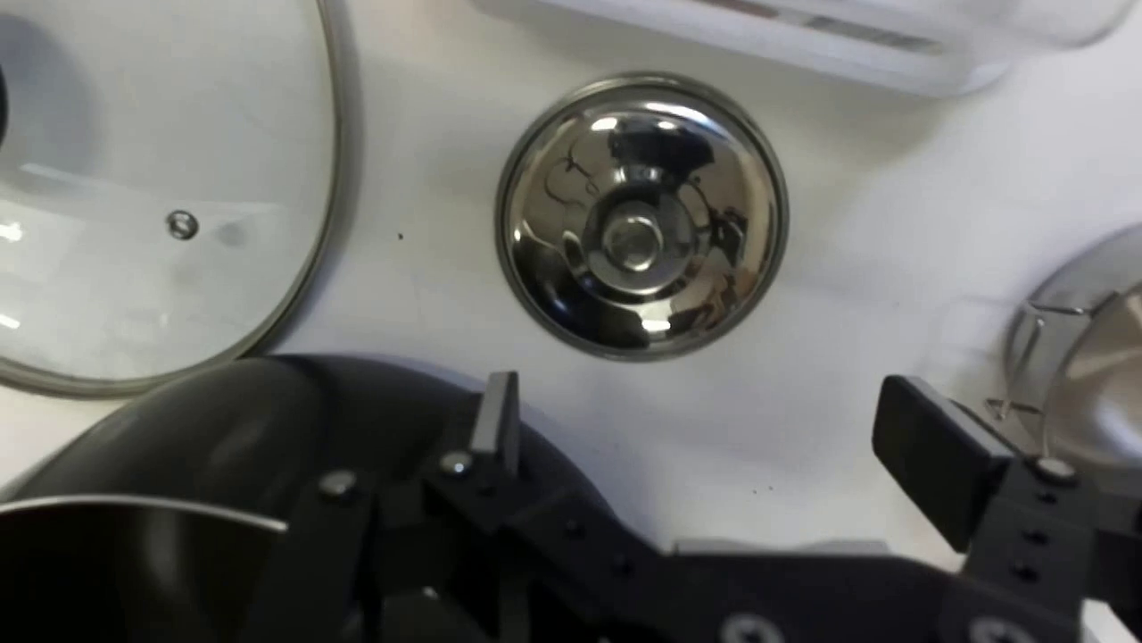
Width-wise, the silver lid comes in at 3.7 in.
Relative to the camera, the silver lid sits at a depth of 8.7 in.
